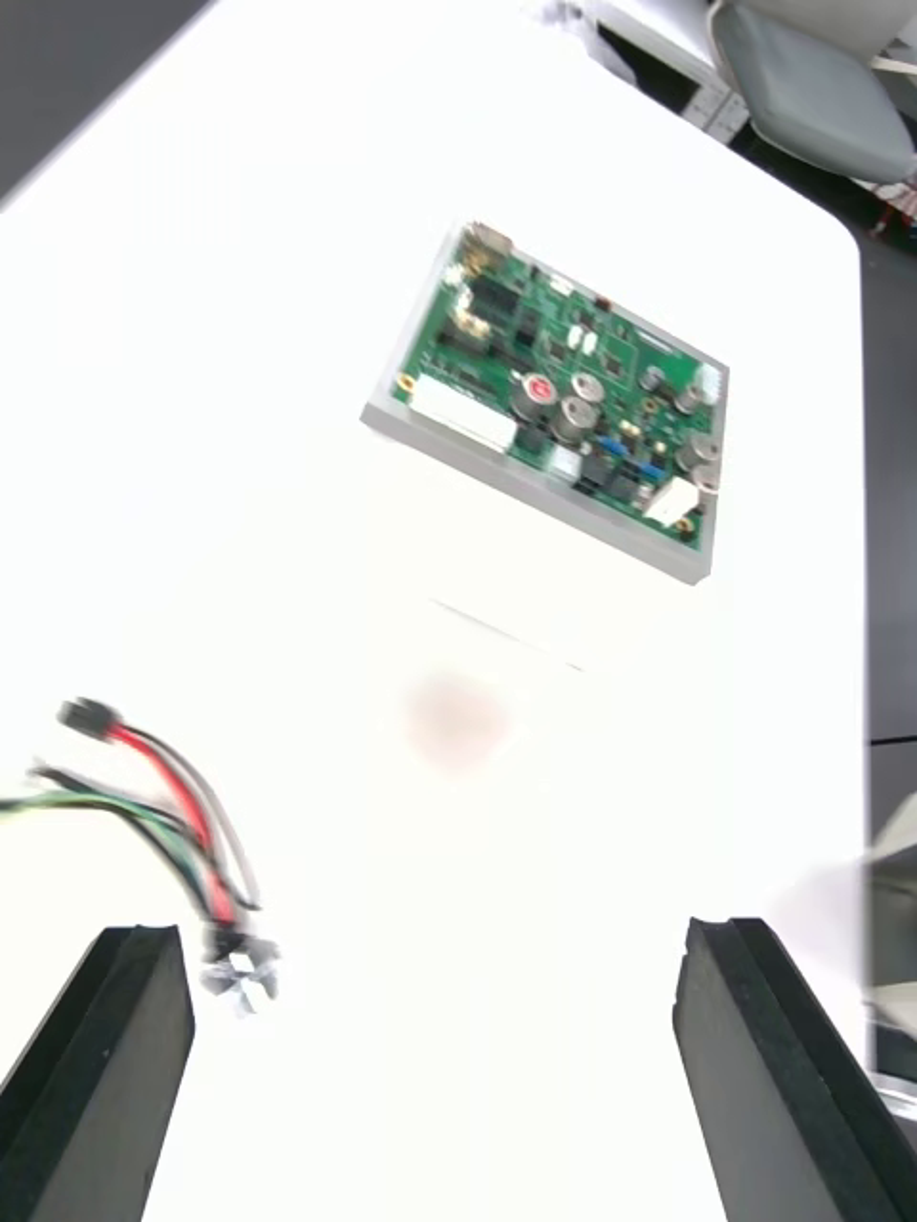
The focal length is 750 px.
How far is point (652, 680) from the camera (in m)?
0.52
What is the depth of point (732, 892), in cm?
47.8
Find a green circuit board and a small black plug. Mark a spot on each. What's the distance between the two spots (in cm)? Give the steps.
Green circuit board: pixel (488, 316), depth ≈ 39.2 cm
Small black plug: pixel (94, 718), depth ≈ 36.5 cm
Offset across the image ≈ 28.4 cm
Depth offset = 39.2 − 36.5 = 2.7 cm
Total distance = √(offset across the image² + depth offset²) = √(28.4² + 2.7²) = 28.5 cm
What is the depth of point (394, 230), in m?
0.61
